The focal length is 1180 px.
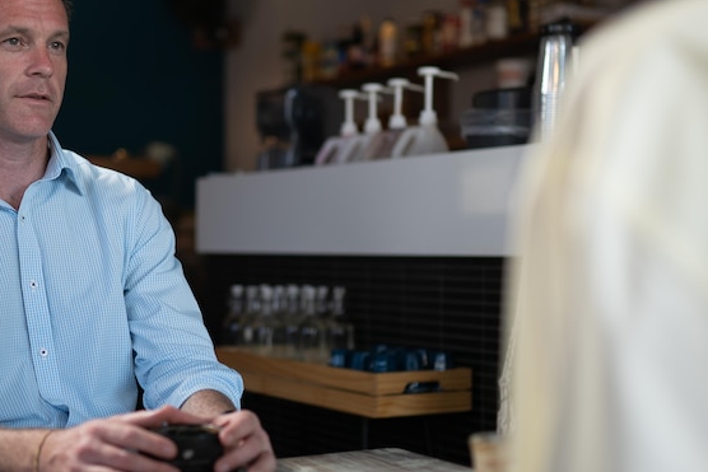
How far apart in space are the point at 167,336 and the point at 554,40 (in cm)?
109

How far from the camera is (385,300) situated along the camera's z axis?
3193 millimetres

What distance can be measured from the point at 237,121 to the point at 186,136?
379 millimetres

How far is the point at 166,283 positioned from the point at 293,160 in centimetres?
157

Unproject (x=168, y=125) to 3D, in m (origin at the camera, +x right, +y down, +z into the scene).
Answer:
(-1.30, -0.77, 8.27)

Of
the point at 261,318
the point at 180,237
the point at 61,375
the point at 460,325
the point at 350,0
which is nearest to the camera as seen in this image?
the point at 61,375

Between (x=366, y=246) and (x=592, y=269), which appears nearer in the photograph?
(x=592, y=269)

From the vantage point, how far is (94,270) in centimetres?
205

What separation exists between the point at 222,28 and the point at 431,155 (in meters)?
5.57

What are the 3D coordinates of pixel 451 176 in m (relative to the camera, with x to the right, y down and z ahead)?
(0.24, -0.15, 2.87)

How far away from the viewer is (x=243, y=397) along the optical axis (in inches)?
142

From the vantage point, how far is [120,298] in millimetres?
2050

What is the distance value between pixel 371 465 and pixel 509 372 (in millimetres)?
666

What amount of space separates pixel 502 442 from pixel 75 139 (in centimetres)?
715

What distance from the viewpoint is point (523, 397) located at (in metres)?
0.72

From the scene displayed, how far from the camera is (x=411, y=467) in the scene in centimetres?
151

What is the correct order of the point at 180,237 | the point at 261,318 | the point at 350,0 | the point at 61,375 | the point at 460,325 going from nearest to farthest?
the point at 61,375, the point at 460,325, the point at 261,318, the point at 180,237, the point at 350,0

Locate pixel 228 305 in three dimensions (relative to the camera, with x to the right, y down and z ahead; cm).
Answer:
(-42, 23, 389)

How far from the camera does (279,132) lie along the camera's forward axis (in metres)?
3.77

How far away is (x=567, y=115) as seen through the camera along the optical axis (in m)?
0.71

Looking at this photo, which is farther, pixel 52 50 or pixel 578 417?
pixel 52 50

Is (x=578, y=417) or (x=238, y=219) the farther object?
(x=238, y=219)

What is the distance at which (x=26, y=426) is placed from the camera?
192 centimetres
